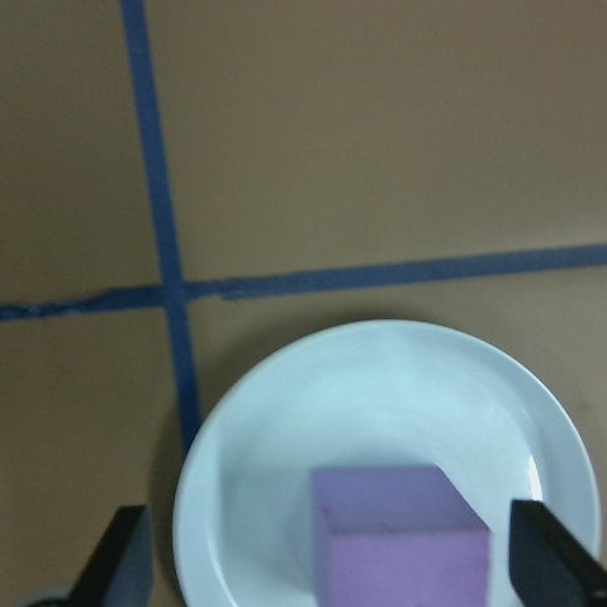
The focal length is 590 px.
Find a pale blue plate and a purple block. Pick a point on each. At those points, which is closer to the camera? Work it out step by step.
Pale blue plate: at (382, 406), depth ≈ 27.2 cm
Purple block: at (402, 546), depth ≈ 21.3 cm
Comparison: 21.3 < 27.2
Closer: purple block
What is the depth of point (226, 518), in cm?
27.1
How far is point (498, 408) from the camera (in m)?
0.27
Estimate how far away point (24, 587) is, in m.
0.28
